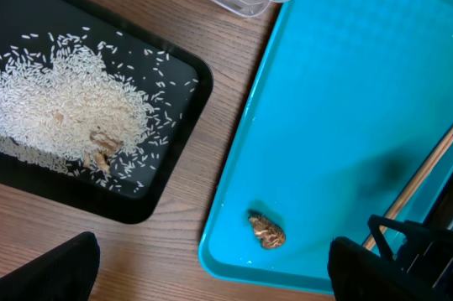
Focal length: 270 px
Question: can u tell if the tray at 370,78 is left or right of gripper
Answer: right

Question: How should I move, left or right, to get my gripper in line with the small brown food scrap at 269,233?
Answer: right

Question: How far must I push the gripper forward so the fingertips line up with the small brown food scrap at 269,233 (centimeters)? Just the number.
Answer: 18.2

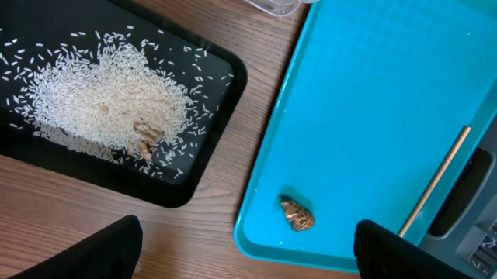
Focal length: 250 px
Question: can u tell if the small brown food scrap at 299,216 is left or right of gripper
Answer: right

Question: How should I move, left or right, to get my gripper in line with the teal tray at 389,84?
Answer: right

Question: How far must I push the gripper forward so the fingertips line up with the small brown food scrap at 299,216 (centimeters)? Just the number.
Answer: 18.2

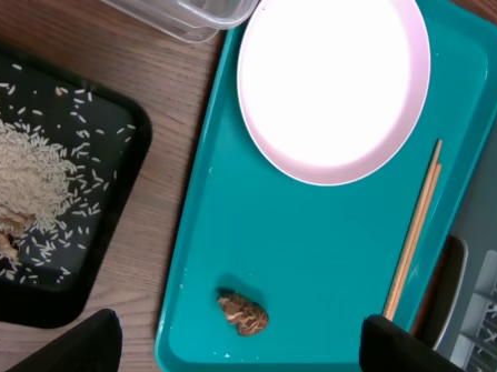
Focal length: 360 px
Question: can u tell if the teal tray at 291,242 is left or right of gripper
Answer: right

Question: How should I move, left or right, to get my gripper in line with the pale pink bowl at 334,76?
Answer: right

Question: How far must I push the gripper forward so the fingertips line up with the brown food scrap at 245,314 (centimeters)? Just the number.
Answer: 18.7

